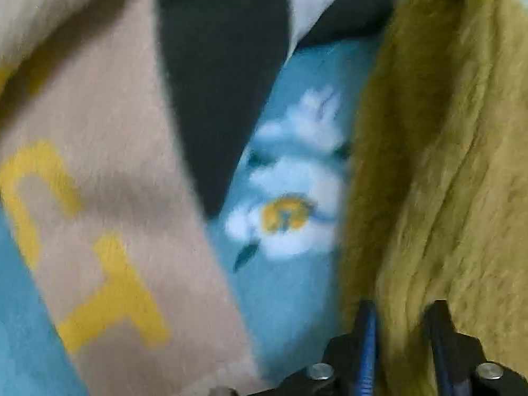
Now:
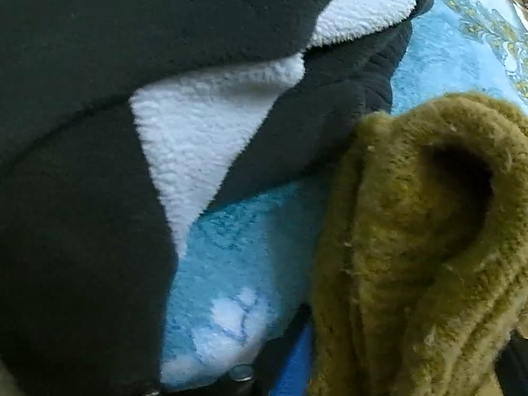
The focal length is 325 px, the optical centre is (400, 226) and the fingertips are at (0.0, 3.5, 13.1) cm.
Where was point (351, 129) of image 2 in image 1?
[392, 8]
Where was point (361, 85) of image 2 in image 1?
out of view
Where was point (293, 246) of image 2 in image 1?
[357, 71]
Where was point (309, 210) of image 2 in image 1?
[368, 54]
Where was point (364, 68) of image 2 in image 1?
out of view
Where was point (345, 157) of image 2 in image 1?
[387, 19]
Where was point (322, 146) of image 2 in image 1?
[374, 14]
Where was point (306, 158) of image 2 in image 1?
[366, 21]
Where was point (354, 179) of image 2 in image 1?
[391, 24]
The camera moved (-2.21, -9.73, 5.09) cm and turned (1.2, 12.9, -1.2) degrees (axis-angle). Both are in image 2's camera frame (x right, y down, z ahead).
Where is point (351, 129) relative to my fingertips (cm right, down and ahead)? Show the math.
Match in image 1: (392, 8)
Lens distortion: too large to triangulate
Depth ≈ 11.3 cm
Right of the camera ≈ -1.8 cm
Down from the camera ≈ -3.5 cm
From the fingertips = (right, down, depth) - fingertips = (-1.8, -3.5, 11.3) - (0.0, 3.5, 13.1) = (-1.8, -7.0, -1.8) cm
Between the fingers? no
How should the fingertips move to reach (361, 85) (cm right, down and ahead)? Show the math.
Match in image 1: out of view, so can't triangulate
Depth ≈ 11.1 cm
Right of the camera ≈ -1.4 cm
Down from the camera ≈ -5.2 cm
From the fingertips = (right, down, depth) - fingertips = (-1.4, -5.2, 11.1) - (0.0, 3.5, 13.1) = (-1.4, -8.7, -2.0) cm
Between the fingers? no
